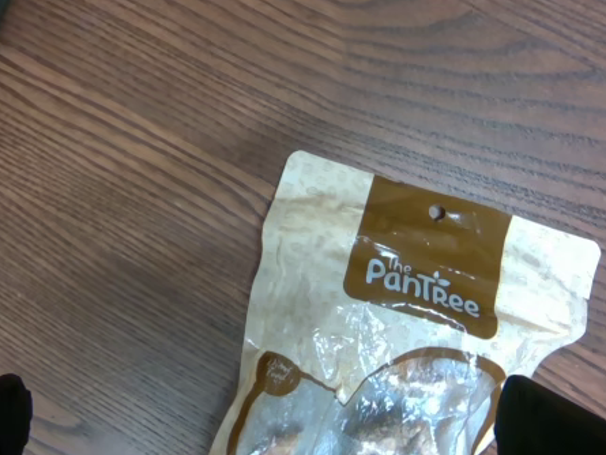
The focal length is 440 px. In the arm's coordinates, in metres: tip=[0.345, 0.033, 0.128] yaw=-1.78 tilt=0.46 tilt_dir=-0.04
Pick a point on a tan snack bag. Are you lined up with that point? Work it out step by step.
Tan snack bag: pixel (422, 292)
Where the gripper would land: (274, 314)
Offset right in the image ≈ 0.067 m
Offset up in the image ≈ 0.012 m
Image right, in the arm's axes = (cos(yaw), sin(yaw)) = (cos(-1.78), sin(-1.78)) = (-0.208, -0.978)
Image up, in the arm's axes = (-sin(yaw), cos(yaw)) = (0.978, -0.208)
Move = offset right · image right + offset up · image up = 0.067 · (-0.208, -0.978) + 0.012 · (0.978, -0.208) = (-0.002, -0.068) m
New position = tip + move = (0.345, 0.033) + (-0.002, -0.068) = (0.343, -0.035) m
Distance to move = √((-0.002)² + (-0.068)²) = 0.068 m
Lined up (within 0.02 m)? 0.068 ≥ 0.02, so no
